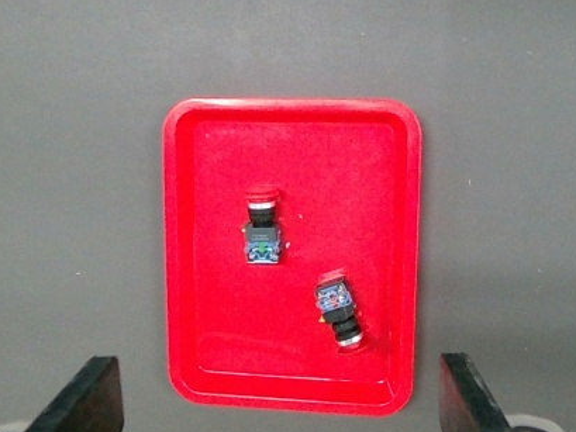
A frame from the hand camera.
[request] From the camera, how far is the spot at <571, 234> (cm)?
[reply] 54.7
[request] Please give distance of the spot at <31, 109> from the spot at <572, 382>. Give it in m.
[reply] 0.662
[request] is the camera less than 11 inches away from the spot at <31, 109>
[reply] Nope.
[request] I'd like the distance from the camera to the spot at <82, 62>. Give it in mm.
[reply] 600
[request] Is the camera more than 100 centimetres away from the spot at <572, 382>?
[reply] Nope.
